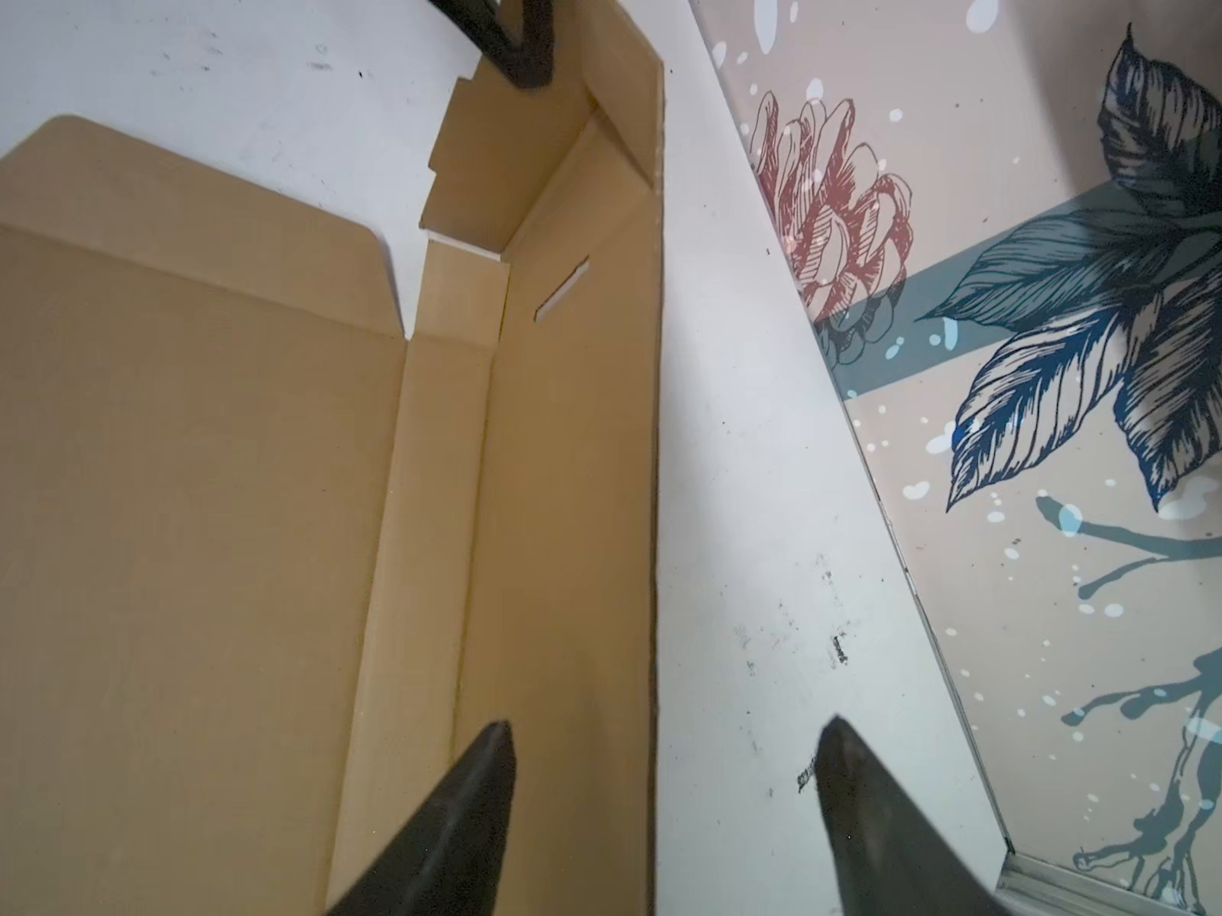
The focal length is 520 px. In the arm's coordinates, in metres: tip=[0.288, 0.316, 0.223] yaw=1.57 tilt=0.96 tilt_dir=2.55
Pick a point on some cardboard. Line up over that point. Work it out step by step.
Cardboard: pixel (298, 539)
Going straight down, the gripper lands at: (404, 660)
Gap right in the image ≈ -0.051 m
Gap up in the image ≈ 0.050 m
Image right, in the arm's axes = (cos(yaw), sin(yaw)) = (cos(1.57), sin(1.57)) = (0.001, 1.000)
Image up, in the arm's axes = (-sin(yaw), cos(yaw)) = (-1.000, 0.001)
Move = gap right * image right + gap up * image up = -0.051 * (0.001, 1.000) + 0.050 * (-1.000, 0.001) = (-0.050, -0.051) m
Goal = tip + move = (0.288, 0.316) + (-0.050, -0.051) = (0.238, 0.265) m
Length of the move = sqrt((-0.050)^2 + (-0.051)^2) = 0.071 m
Lined up before moving (within 0.02 m)? 0.071 >= 0.02, so no
